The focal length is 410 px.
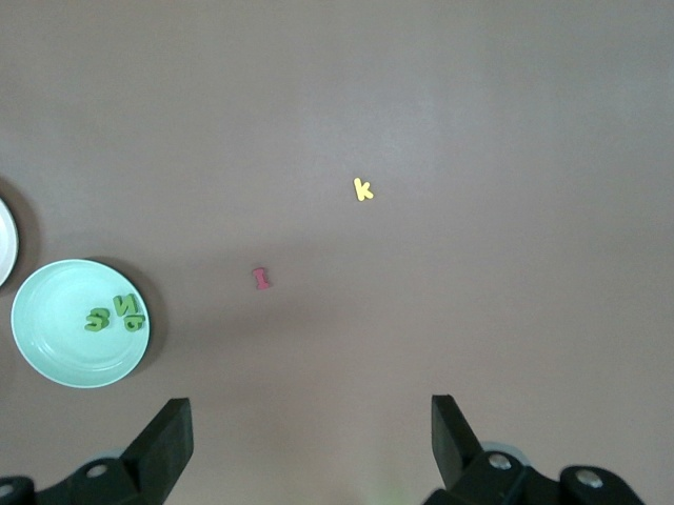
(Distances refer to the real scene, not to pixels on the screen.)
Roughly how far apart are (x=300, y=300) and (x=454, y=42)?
17.27 inches

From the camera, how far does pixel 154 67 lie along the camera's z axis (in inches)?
22.35

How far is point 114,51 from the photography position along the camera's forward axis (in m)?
0.562

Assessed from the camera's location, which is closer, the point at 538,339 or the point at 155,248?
the point at 155,248

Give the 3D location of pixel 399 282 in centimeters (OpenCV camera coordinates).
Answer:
(9.4, 4.4, 63.2)

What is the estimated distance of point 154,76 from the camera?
0.569m

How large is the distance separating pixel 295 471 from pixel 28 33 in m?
0.765

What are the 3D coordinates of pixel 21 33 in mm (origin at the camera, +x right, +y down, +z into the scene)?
(-434, -303, 554)

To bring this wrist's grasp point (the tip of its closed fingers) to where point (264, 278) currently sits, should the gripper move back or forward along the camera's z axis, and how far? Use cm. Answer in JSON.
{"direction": "forward", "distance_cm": 45.6}

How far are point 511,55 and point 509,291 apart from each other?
353 mm

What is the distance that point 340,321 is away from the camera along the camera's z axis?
25.13 inches

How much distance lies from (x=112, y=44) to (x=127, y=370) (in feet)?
1.538

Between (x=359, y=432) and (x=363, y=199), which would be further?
(x=359, y=432)

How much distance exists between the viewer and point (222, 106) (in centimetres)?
57.9

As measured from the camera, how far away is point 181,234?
607 mm

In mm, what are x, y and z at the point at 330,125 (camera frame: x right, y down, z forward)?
(-13, -186, 589)

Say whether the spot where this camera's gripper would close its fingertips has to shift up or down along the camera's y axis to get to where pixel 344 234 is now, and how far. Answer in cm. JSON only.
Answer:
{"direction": "up", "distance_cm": 9.0}

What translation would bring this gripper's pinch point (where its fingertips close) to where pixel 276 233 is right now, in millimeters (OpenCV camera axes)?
(-83, -92, 448)

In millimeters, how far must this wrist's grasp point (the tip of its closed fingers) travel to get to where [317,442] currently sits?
567

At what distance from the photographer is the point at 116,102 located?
1.880ft

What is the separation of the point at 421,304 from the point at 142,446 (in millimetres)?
556

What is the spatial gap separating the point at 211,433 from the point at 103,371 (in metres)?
0.194

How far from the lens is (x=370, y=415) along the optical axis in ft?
2.188

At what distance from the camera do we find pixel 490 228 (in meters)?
0.624

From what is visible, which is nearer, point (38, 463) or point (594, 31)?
point (594, 31)
